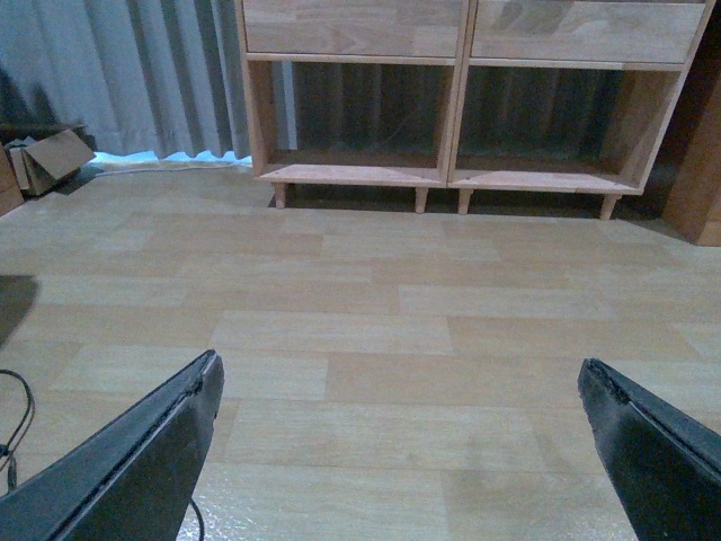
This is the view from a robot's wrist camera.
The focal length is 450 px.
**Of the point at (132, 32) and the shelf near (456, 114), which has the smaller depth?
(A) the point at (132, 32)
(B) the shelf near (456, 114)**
(B)

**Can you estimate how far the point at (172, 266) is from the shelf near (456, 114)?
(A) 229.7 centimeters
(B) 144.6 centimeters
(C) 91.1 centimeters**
(C)

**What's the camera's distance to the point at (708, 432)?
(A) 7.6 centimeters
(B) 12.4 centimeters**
(A)

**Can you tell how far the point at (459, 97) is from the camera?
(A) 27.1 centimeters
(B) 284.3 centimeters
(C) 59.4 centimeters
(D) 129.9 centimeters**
(D)

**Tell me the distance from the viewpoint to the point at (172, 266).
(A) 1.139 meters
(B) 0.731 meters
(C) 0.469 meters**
(A)

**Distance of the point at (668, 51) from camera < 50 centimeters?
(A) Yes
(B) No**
(B)

